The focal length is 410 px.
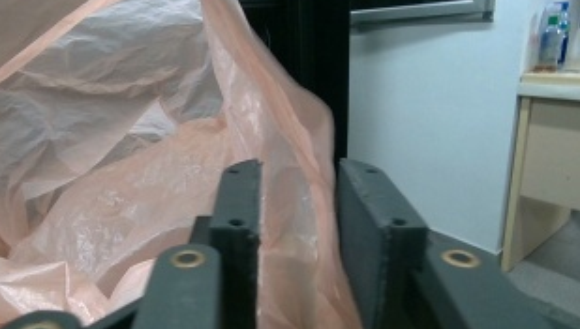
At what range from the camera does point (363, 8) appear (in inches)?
65.62

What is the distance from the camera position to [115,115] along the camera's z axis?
0.651 feet

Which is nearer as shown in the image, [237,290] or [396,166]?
[237,290]

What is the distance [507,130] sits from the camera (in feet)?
4.654

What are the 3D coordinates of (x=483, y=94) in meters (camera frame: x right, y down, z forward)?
(0.662, -0.239, 1.446)

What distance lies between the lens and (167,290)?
61 mm

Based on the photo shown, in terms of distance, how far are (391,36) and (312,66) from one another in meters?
0.335

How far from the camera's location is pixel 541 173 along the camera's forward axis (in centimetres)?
140.0

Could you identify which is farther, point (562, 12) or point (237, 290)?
point (562, 12)

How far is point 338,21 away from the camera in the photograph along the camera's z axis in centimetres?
150.8

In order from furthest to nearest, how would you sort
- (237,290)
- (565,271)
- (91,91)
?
1. (565,271)
2. (91,91)
3. (237,290)

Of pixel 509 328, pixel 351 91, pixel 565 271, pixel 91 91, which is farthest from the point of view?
pixel 351 91

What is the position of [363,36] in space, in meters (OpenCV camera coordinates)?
(0.304, -0.536, 1.738)

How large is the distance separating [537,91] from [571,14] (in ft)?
1.196

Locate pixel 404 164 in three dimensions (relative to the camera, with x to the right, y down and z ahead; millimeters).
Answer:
(482, 0, 1764)

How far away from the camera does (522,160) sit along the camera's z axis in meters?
1.428

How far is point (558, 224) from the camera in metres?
1.806

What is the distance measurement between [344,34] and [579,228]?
132.2 cm

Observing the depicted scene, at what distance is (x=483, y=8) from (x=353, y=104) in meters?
0.663

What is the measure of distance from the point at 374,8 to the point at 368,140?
0.557 metres

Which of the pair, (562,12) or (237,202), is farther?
(562,12)

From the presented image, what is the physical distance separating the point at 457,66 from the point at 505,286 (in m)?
1.566

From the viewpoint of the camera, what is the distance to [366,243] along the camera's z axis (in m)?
0.082
